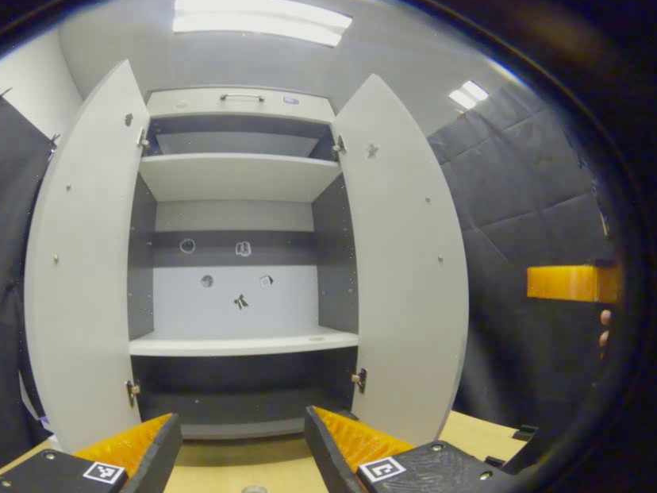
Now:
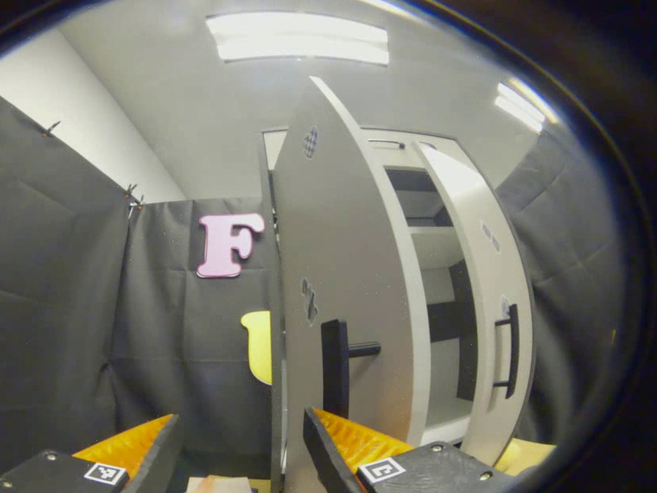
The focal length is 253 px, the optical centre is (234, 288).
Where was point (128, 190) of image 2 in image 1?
[52, 139]
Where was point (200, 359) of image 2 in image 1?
hidden
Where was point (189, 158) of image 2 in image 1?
hidden
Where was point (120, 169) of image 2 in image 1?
[50, 121]
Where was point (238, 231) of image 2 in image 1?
hidden
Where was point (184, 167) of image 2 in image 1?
hidden
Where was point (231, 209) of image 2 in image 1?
hidden
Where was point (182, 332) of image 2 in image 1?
hidden
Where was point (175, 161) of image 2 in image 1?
hidden
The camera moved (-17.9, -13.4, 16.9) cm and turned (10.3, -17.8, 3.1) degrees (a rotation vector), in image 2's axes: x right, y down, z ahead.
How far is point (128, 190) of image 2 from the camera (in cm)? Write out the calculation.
Match in image 1: (52, 139)
Lens distortion: too large to triangulate
Estimated depth ≈ 128.0 cm
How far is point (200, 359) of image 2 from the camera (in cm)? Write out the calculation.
Match in image 1: hidden, so can't triangulate
Estimated depth ≈ 95.5 cm
